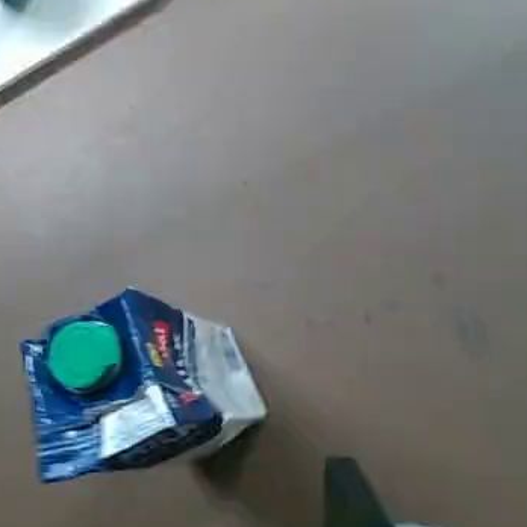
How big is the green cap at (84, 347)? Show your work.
Real span ≈ 3.4 cm
Endpoints: (84, 320), (84, 394)
Span in the image = 394 - 320 = 74 px
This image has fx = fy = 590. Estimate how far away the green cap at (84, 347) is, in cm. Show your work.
Distance from the camera = focal length * real span / span in the image = 590 * 3.4 / 74 = 27.1 cm
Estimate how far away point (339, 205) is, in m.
0.448
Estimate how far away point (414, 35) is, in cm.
46.7
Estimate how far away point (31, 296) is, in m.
0.500
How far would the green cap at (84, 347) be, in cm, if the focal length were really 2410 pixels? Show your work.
Distance from the camera = focal length * real span / span in the image = 2410 * 3.4 / 74 = 110.7 cm
